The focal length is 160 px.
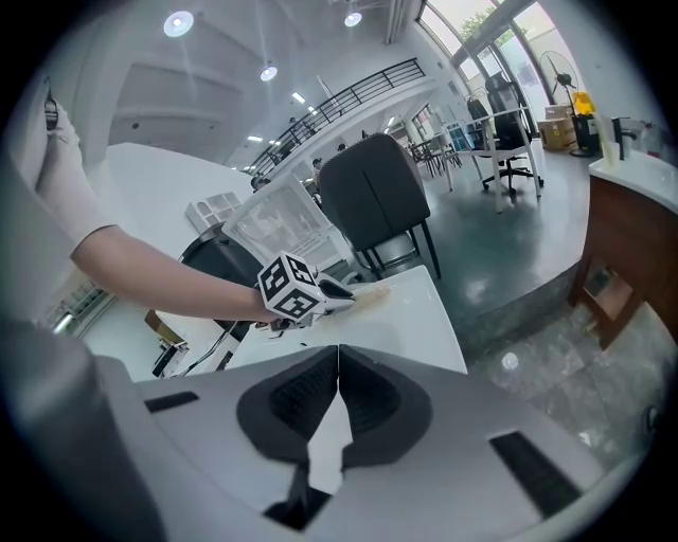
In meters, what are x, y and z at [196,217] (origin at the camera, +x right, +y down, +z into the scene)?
(-2.101, -0.759, 1.854)

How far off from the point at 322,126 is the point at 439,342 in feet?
21.79

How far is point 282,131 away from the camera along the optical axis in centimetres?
456.8

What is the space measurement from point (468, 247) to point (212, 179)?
13.048ft

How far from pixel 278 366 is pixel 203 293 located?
0.629ft

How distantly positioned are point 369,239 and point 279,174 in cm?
610.3

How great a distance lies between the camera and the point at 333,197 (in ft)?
1.92

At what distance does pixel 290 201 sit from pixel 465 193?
77.84 inches

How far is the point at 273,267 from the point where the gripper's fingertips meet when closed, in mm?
166

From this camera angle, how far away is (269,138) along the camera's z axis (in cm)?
460.6

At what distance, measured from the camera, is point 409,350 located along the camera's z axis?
226 millimetres

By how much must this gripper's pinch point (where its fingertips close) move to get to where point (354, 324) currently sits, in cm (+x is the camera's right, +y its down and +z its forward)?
(4.3, 7.1, 23.7)

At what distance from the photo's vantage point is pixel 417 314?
0.27 meters

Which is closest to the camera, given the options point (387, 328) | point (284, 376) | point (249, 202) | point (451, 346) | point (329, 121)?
point (284, 376)

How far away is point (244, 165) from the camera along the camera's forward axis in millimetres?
4952

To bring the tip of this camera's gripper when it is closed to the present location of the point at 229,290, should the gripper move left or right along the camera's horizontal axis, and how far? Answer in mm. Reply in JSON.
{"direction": "left", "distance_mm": 158}

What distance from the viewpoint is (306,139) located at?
4565 millimetres

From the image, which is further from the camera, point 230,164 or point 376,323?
point 230,164

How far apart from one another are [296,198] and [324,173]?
0.646ft

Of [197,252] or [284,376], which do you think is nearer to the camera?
[284,376]

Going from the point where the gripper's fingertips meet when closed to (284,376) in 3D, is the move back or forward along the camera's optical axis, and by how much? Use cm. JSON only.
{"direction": "back", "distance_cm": 4.3}

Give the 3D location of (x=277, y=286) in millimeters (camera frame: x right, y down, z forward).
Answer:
(-87, 25, 217)

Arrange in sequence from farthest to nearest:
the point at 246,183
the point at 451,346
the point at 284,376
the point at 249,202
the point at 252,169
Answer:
the point at 252,169
the point at 246,183
the point at 249,202
the point at 451,346
the point at 284,376

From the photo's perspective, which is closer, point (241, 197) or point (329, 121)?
point (241, 197)

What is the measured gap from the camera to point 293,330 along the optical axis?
45.0 cm

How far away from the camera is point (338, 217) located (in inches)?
25.40

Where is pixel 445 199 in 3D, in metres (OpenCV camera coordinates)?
(1.292, -0.834, 1.631)
